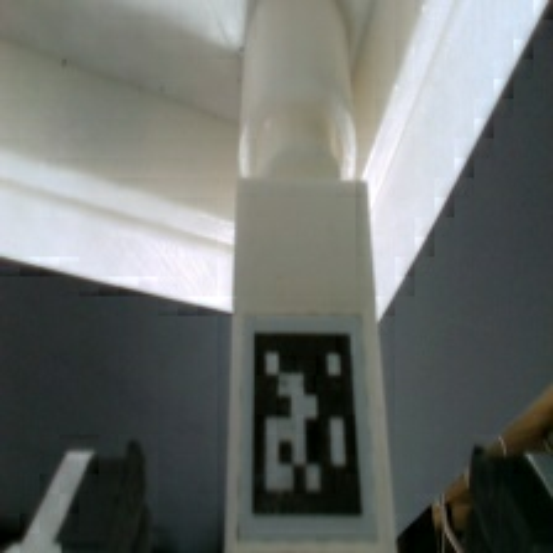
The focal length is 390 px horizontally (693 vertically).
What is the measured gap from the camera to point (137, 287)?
136mm

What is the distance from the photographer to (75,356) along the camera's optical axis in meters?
0.22

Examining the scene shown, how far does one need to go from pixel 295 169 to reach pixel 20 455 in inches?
10.90

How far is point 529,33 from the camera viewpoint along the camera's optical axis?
0.303 ft

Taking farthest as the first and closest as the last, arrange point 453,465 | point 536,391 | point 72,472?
point 453,465 > point 536,391 > point 72,472

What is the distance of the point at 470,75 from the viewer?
98 millimetres

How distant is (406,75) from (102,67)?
95 mm

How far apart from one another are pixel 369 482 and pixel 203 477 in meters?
0.25

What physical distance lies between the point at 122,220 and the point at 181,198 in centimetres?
1.9

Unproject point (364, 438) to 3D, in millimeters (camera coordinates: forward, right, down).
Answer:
(77, 16, 18)

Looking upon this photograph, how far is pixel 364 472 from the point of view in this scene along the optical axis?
0.246 ft

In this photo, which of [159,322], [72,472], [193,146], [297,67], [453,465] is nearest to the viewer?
[72,472]

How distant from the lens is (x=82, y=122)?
12.0 centimetres

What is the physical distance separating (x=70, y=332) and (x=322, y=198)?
0.17m

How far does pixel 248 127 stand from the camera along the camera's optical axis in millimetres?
106

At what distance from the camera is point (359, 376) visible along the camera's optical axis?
0.262 feet

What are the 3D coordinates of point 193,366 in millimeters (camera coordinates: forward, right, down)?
(223, -50, 30)

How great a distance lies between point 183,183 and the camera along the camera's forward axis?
123 mm

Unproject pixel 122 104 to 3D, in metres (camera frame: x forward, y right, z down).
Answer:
(0.127, -0.051, -0.031)

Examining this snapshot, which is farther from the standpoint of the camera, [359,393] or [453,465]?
[453,465]

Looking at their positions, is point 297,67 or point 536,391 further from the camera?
point 536,391

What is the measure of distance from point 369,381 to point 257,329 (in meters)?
0.02

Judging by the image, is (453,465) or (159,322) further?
(453,465)
